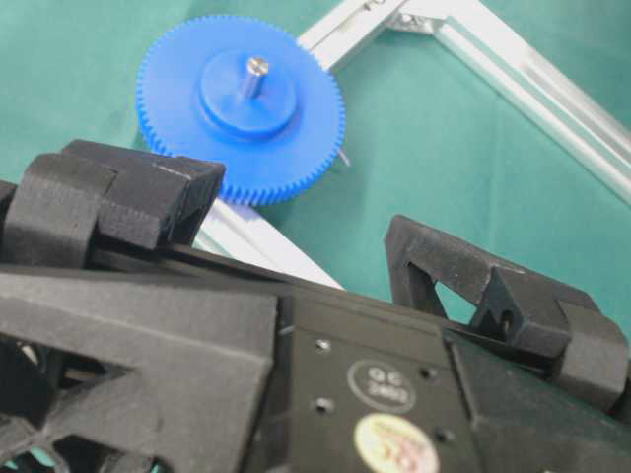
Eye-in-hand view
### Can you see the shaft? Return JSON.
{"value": true}

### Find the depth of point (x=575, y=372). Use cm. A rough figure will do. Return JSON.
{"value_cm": 13}

